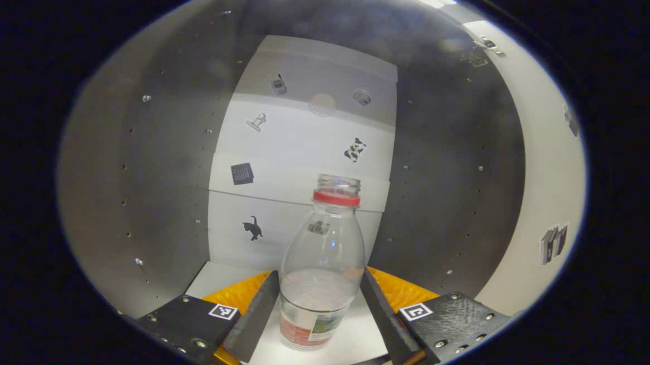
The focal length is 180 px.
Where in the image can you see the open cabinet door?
[543, 164]

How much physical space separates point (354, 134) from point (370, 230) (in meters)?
0.236

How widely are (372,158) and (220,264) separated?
16.20 inches

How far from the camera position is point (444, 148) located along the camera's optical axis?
0.231m

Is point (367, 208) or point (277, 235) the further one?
point (367, 208)

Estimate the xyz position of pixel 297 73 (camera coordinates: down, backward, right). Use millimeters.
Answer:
(-269, -314, -58)

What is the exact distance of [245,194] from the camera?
0.303 m

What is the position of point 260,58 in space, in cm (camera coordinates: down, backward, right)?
(-32.1, -28.8, -14.5)

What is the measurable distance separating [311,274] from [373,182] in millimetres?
291

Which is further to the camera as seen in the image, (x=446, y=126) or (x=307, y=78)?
(x=307, y=78)

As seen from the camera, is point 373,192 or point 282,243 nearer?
point 282,243

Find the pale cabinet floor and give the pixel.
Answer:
(349, 347)

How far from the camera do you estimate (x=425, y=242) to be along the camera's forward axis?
235 millimetres

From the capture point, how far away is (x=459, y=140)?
20.0 centimetres

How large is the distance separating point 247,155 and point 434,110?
0.356 meters

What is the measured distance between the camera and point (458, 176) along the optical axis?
0.199m

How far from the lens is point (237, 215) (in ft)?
0.989

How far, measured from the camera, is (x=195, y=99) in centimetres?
15.7

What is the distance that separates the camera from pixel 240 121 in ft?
0.965

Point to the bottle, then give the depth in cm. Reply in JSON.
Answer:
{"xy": [321, 264], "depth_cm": 9.9}
